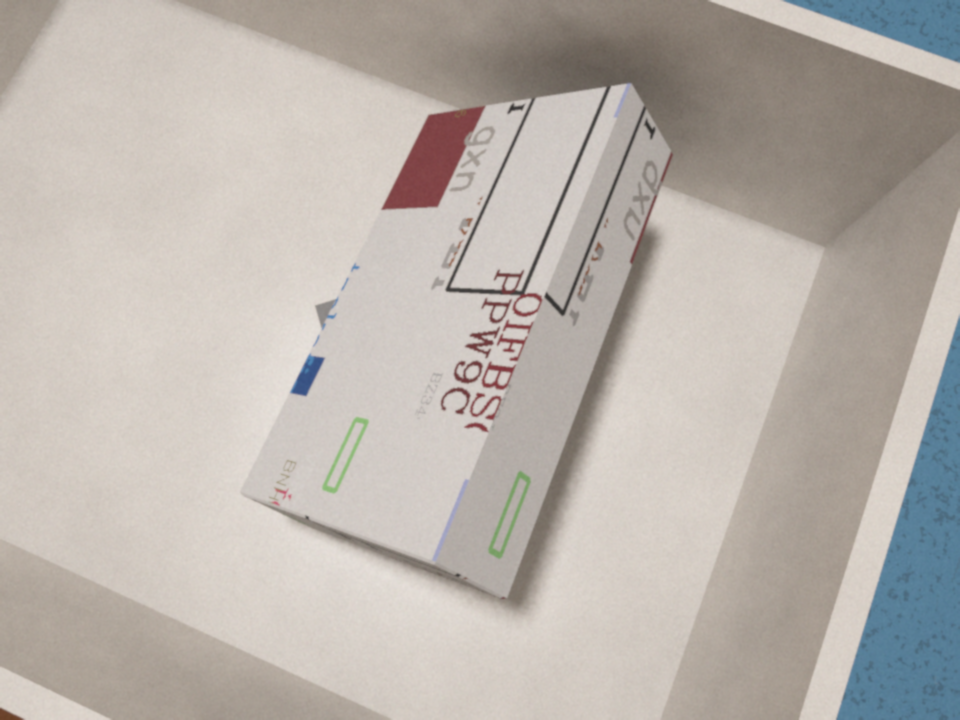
**Question:** Estimate the distance that separates the box at <468, 334> and the surface at <863, 262>.
a. 4 in b. 9 in c. 6 in
**Answer:** c

**Question:** Compute the norm of the vector from the surface at <935, 71> to the surface at <735, 307>.
a. 8 in b. 5 in
**Answer:** b

**Question:** Am I right that the surface at <261, 435> is closer to the camera than the box at <468, 334>, or not?
a. No b. Yes
**Answer:** a

**Question:** Tell me how much more distant the surface at <730, 214> is than the surface at <935, 71>.
a. 6 in b. 5 in
**Answer:** b

**Question:** What's the as-the-crow-flies distance from the surface at <261, 435> to the surface at <122, 132>?
a. 2 in b. 4 in c. 10 in d. 6 in
**Answer:** d

**Question:** Who's farther from the camera here, the surface at <122, 132> or the surface at <863, 262>?
a. the surface at <122, 132> b. the surface at <863, 262>
**Answer:** a

**Question:** What's the z-distance of the surface at <152, 77> from the camera?
a. 14 in b. 8 in c. 26 in
**Answer:** a

**Question:** dist the surface at <152, 77> to the surface at <730, 214>?
a. 4 in b. 10 in c. 6 in
**Answer:** b

